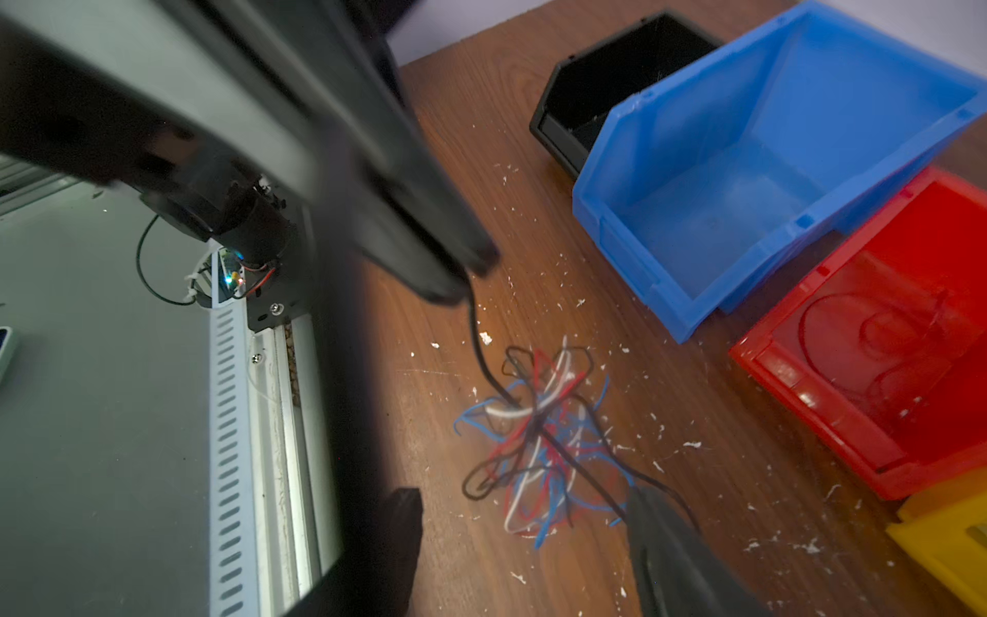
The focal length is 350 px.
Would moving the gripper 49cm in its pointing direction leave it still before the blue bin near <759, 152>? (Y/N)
N

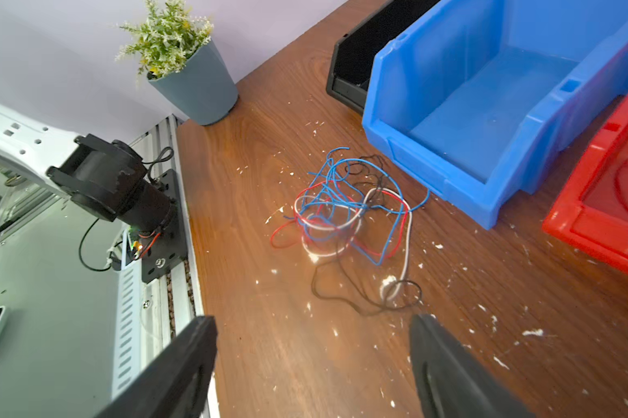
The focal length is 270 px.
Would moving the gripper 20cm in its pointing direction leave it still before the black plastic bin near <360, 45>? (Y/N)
Y

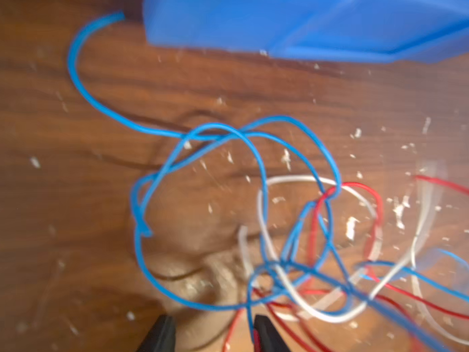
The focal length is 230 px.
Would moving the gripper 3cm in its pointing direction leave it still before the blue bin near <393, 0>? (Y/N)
N

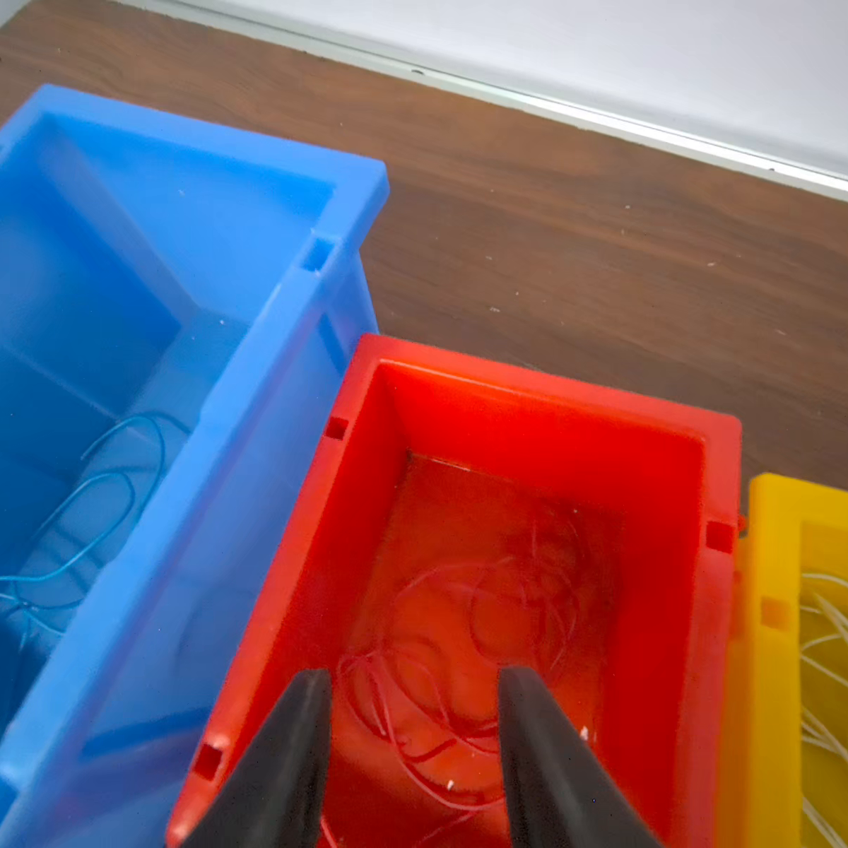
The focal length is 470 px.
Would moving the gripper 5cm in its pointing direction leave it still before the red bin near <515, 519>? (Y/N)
Y

